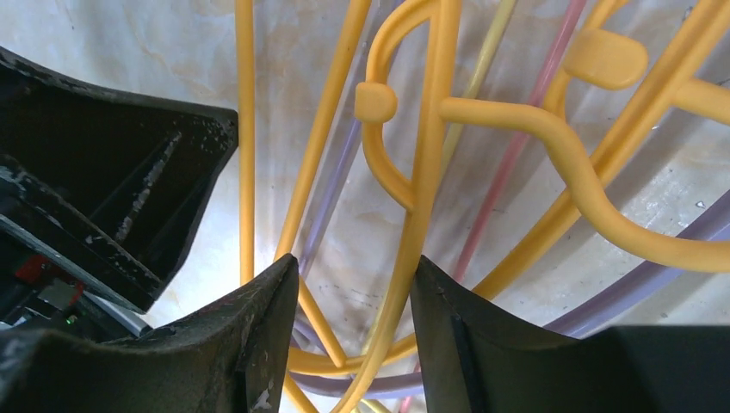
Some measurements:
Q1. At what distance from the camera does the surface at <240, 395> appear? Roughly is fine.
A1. 0.08 m

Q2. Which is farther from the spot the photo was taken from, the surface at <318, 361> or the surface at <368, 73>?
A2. The surface at <318, 361>

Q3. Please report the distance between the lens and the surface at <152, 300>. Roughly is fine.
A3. 0.11 m

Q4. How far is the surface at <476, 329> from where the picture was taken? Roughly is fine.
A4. 0.08 m

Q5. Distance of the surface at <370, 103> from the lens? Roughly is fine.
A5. 0.11 m

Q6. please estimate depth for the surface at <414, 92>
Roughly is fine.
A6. 0.14 m

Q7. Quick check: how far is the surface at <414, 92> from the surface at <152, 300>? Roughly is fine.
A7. 0.12 m

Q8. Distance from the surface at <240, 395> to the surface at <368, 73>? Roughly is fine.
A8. 0.10 m

